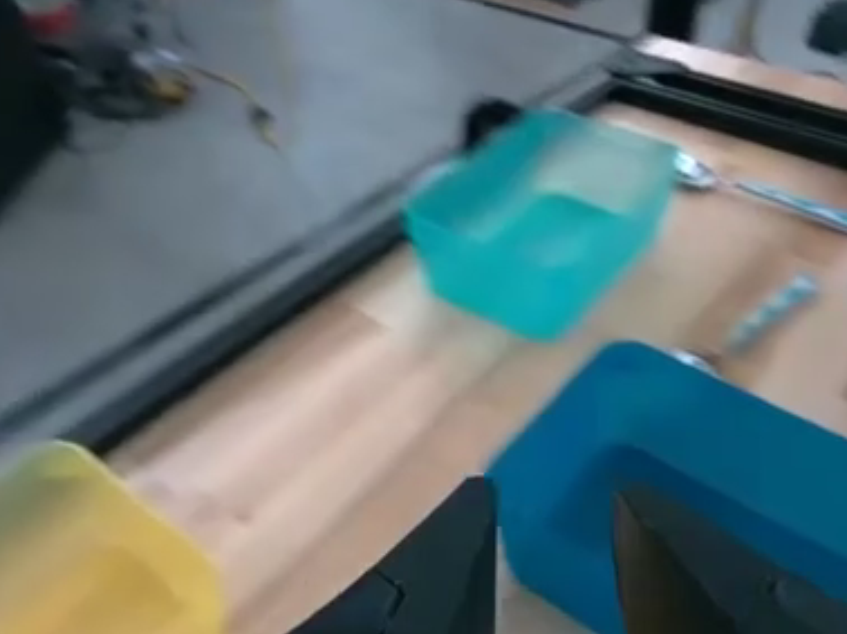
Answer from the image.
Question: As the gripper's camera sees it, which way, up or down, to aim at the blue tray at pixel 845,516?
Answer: down

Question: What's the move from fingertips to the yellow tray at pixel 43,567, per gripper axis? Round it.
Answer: 23 centimetres to the left / 15 centimetres down / 20 centimetres forward

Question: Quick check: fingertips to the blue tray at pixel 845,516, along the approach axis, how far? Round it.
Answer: 21 centimetres

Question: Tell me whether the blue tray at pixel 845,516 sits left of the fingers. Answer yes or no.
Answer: no

